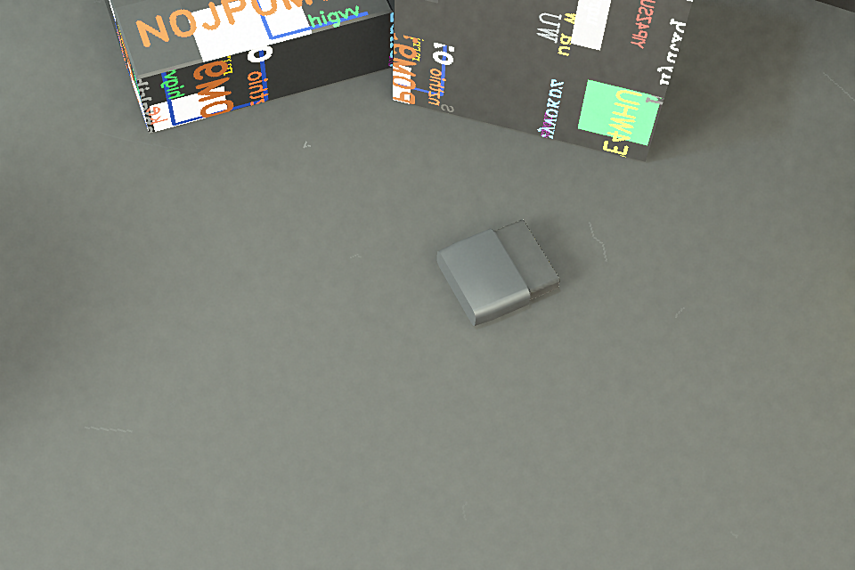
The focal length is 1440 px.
distance from camera to the plug @ (497, 272)? Report lengths in cm. A rough figure will do. Just the number.
Answer:
44
Estimate the distance between the camera and pixel (423, 158). Report lengths in cm. A rough figure will do. Just the number.
Answer:
47
What is the Euclidean distance between pixel (423, 158) and the plug @ (497, 272)? Report lengths in cm. A rough figure will do. Just the number.
Answer:
5
Tell me the distance from the camera to pixel (639, 102). Report lengths in cm. A rough figure will do. Just the number.
Answer:
45
